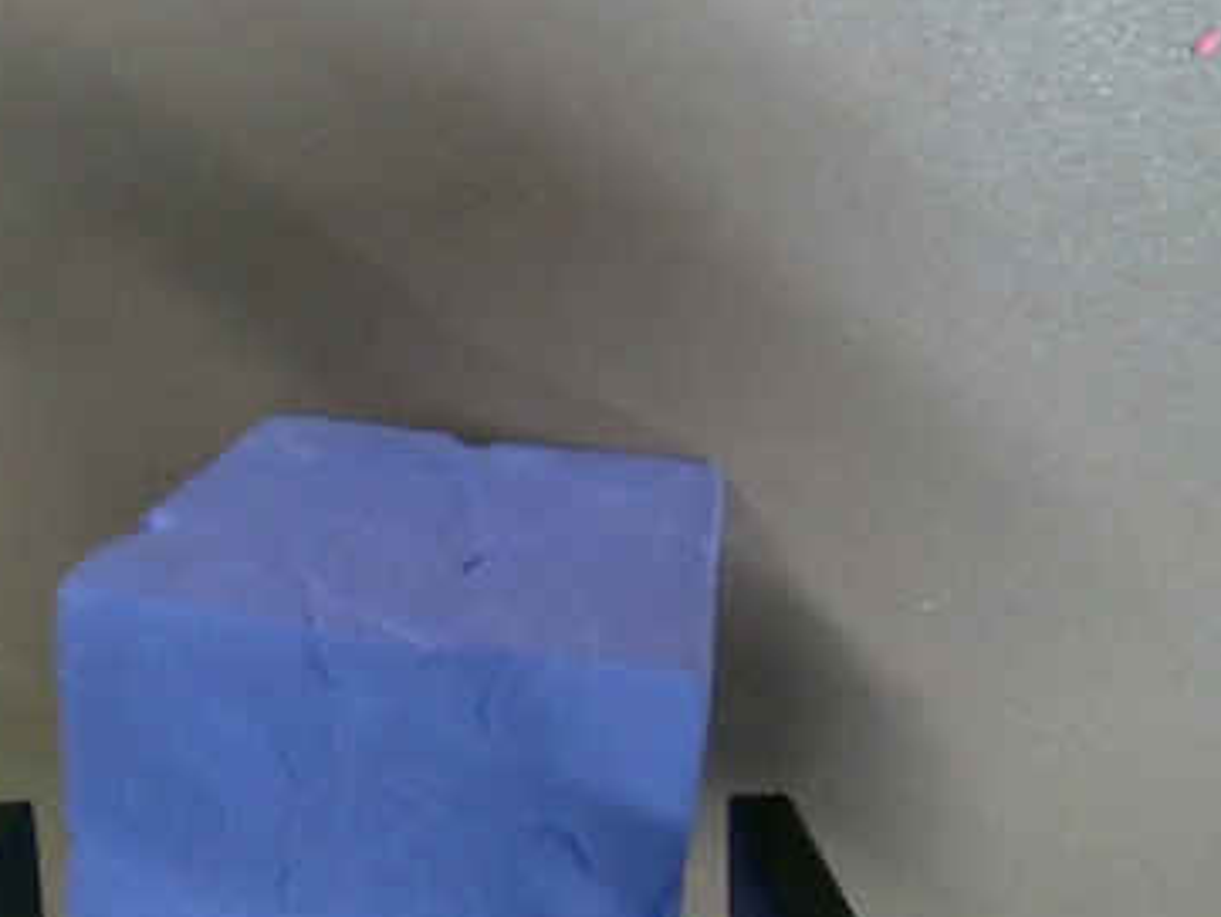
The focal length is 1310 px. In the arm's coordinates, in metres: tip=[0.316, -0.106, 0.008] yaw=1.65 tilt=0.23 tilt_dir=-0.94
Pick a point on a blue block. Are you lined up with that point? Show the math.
Blue block: pixel (383, 681)
Spot straight below the gripper: (385, 827)
Offset right in the image ≈ 0.010 m
Offset up in the image ≈ 0.040 m
Image right, in the arm's axes = (cos(yaw), sin(yaw)) = (cos(1.65), sin(1.65)) = (-0.079, 0.997)
Image up, in the arm's axes = (-sin(yaw), cos(yaw)) = (-0.997, -0.079)
Move = offset right × image right + offset up × image up = 0.010 × (-0.079, 0.997) + 0.040 × (-0.997, -0.079) = (-0.041, 0.007) m
Target = tip + move = (0.316, -0.106) + (-0.041, 0.007) = (0.275, -0.099) m
Distance to move = √((-0.041)² + 0.007²) = 0.042 m
Lined up (within 0.02 m)? 0.042 ≥ 0.02, so no
